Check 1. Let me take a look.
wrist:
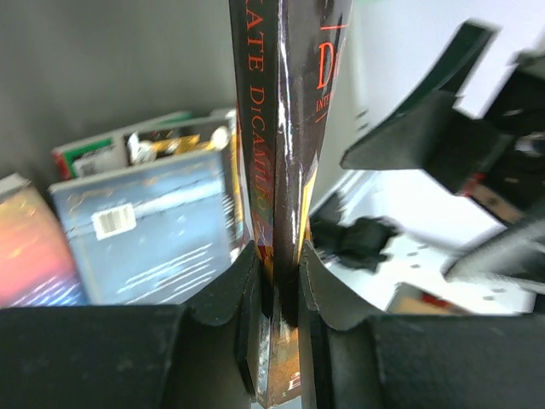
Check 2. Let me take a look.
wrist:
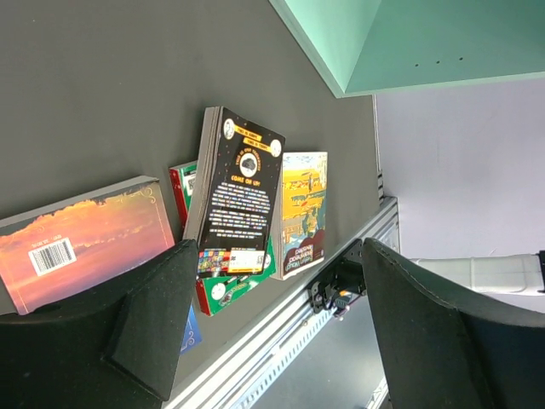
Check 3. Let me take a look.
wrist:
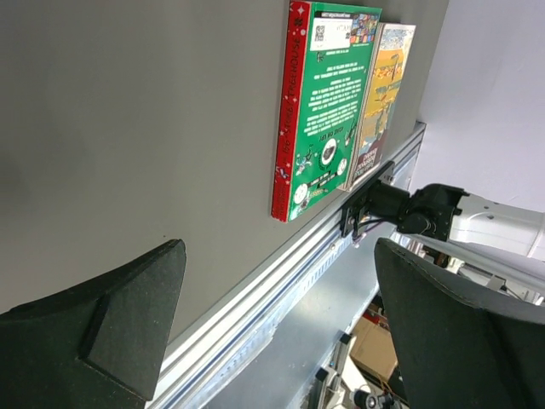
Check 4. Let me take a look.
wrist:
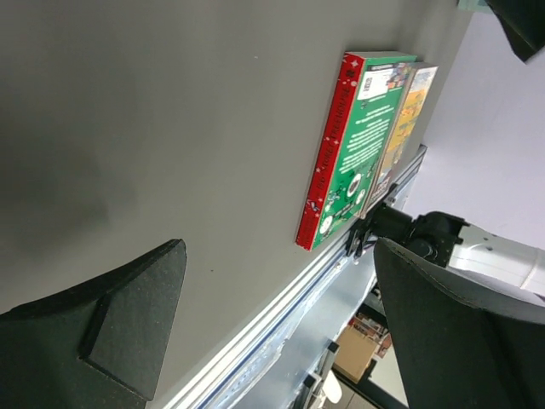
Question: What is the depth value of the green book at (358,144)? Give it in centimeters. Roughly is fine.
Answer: 32 cm.

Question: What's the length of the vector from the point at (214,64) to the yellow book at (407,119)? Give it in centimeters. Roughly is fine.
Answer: 32 cm.

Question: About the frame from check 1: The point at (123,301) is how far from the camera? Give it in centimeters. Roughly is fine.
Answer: 31 cm.

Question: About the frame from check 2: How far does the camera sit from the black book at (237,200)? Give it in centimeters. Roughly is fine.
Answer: 42 cm.

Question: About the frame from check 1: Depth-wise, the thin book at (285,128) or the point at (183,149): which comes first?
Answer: The thin book at (285,128).

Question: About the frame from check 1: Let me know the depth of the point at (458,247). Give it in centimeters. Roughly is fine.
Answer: 81 cm.

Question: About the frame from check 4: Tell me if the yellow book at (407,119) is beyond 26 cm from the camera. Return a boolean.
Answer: True

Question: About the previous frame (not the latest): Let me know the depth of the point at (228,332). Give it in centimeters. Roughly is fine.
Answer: 37 cm.

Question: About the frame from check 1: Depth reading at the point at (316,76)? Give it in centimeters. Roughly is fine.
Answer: 8 cm.

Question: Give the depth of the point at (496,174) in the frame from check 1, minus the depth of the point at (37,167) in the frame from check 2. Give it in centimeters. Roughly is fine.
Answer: -7 cm.

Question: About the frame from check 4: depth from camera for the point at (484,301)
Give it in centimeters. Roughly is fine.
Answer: 8 cm.

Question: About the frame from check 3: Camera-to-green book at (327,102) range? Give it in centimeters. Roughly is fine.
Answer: 31 cm.

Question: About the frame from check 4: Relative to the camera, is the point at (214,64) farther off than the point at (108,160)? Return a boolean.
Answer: True

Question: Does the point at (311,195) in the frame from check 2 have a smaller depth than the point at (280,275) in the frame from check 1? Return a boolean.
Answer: False

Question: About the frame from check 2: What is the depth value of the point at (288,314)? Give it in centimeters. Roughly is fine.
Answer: 59 cm.

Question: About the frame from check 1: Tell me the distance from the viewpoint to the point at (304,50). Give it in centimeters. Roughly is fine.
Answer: 8 cm.

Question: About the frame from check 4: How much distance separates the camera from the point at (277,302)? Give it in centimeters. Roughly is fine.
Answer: 40 cm.

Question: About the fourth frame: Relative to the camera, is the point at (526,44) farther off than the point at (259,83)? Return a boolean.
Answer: True

